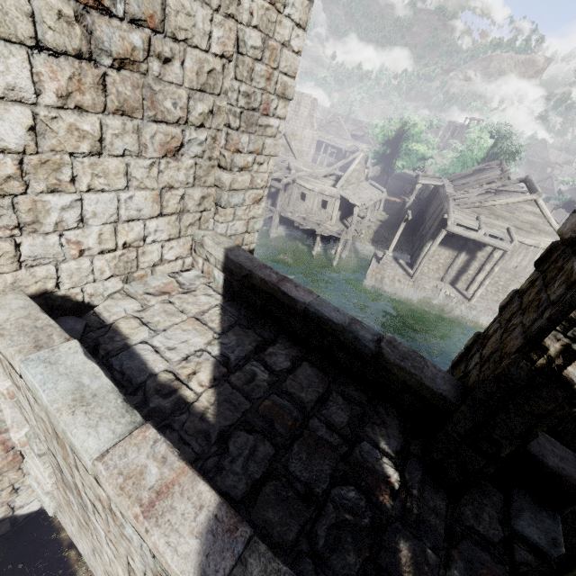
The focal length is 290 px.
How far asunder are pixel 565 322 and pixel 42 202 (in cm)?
551

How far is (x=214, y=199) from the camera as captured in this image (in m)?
5.49

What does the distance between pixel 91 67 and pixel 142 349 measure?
3.36 meters

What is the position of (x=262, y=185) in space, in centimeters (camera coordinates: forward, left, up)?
(602, 54, 214)

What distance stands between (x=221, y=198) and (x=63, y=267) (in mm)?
2698

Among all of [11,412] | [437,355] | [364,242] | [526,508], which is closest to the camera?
[526,508]

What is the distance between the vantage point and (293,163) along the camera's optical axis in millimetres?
34344

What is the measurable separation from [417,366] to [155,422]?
342cm

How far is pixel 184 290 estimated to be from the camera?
528 centimetres

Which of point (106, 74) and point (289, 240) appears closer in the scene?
point (106, 74)

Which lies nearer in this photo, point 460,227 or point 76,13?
point 76,13

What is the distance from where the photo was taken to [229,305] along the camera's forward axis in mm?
5254

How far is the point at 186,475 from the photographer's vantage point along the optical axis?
2.23 m

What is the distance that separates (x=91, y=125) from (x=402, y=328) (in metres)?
19.9

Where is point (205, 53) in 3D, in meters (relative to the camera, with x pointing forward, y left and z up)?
(3.99, 1.14, 3.25)

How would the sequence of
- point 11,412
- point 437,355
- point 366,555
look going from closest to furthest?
point 366,555
point 11,412
point 437,355

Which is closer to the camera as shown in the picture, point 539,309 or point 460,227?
point 539,309

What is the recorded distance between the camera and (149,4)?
10.6 feet

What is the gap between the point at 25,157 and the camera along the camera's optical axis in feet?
10.2

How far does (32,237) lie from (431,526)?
18.6ft

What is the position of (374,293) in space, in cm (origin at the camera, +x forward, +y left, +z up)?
(2320, -700, -47)

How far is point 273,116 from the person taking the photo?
206 inches

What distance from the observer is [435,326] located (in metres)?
20.8
